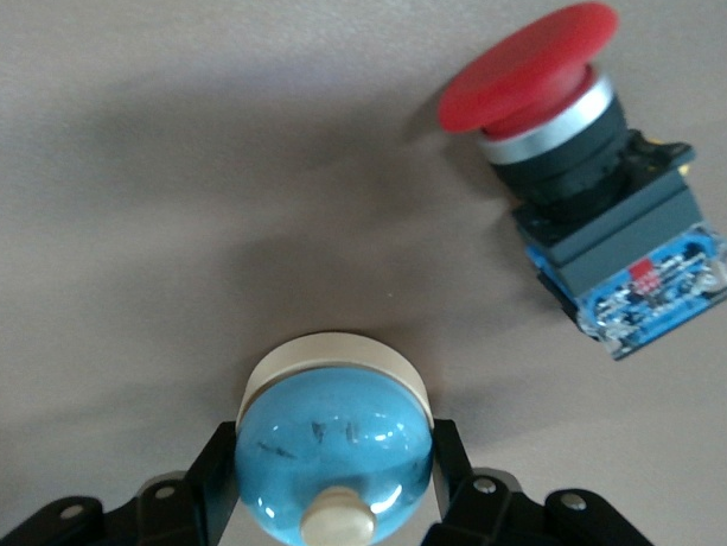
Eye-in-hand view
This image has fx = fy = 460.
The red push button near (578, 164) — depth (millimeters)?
Roughly 94 mm
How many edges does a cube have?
Twelve
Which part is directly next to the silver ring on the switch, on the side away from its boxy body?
A red mushroom-shaped cap
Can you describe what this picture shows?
A blue dome with a cream rim and knob sits between black gripper fingers, with a red mushroom-shaped push button switch lying nearby on a plain greyish surface.
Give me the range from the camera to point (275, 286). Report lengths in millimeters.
Roughly 135 mm
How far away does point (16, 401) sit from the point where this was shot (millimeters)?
Roughly 150 mm
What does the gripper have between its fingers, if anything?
A blue dome with a cream rim
